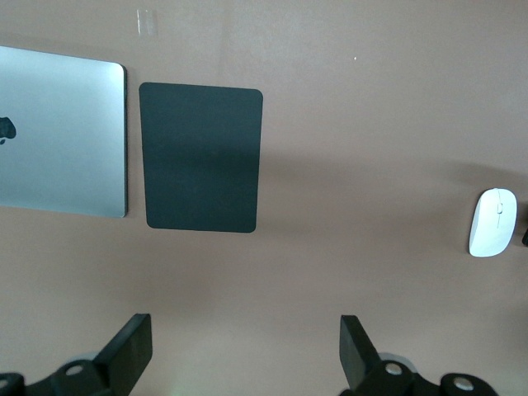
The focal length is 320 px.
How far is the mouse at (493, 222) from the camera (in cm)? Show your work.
Real span: about 11.0 cm
Opposite edges: (487, 256), (500, 188)
Span in pixels = sqrt((500 - 487)^2 + (256 - 188)^2) = 69 px
Distance = focal length * real span / span in pixels = 320 * 11.0 / 69 = 51.0 cm
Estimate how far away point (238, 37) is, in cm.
40.2
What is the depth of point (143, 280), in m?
0.51
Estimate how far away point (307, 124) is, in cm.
44.0
